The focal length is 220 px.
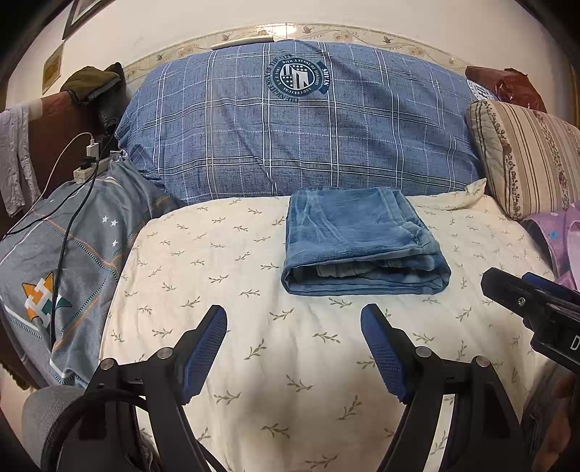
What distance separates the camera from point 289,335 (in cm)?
21.4

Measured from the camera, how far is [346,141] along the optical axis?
46.8 cm

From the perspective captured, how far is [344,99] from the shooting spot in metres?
0.437

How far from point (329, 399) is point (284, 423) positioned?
0.146ft

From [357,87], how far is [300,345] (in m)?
0.545

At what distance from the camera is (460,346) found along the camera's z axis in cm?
18.1

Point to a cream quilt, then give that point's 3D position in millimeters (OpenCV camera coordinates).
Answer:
[253,363], at (-36, 109, 187)

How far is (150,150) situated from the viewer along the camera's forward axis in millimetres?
467

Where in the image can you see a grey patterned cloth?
(65,275)

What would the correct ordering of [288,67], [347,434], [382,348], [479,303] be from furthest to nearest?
1. [288,67]
2. [479,303]
3. [347,434]
4. [382,348]

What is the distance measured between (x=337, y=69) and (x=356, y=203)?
14.95 inches

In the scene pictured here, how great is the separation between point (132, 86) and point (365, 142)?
924 millimetres

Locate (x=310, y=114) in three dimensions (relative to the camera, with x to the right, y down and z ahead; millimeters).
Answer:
(42, -305, 458)

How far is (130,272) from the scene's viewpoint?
0.297 m

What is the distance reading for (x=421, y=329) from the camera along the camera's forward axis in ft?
0.680

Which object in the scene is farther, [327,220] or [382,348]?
[327,220]

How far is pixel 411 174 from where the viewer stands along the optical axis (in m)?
0.467

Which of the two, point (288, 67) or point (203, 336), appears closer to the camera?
point (203, 336)

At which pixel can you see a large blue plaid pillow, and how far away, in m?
(290,123), 0.463 m

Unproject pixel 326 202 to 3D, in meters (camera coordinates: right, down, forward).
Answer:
(0.051, -0.065, 0.331)
